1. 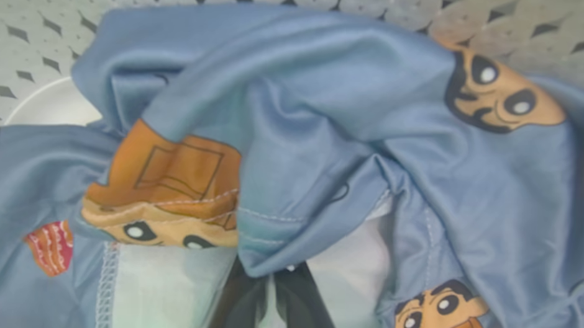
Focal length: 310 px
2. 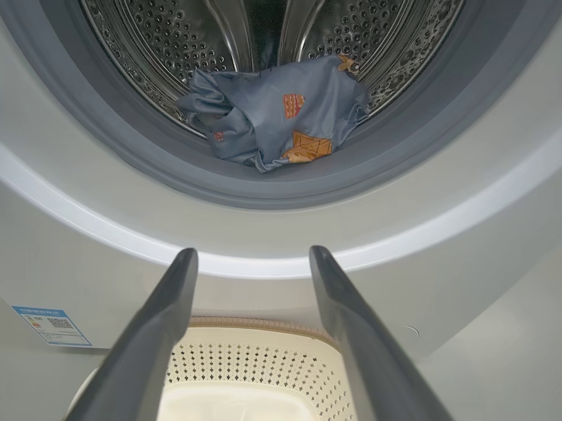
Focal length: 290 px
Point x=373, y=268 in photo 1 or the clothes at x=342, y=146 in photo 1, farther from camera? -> Point x=373, y=268 in photo 1
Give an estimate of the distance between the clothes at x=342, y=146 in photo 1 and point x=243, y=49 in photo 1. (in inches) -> About 1.4 inches
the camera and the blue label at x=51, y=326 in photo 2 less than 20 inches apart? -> Yes
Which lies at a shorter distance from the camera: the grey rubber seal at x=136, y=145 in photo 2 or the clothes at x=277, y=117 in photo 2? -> The grey rubber seal
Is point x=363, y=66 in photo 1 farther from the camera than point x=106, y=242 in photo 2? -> No
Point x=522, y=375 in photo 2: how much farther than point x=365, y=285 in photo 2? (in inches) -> About 7.3 inches
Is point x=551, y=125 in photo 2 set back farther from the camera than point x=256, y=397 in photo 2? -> No
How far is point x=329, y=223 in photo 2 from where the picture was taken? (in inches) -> About 10.8 inches
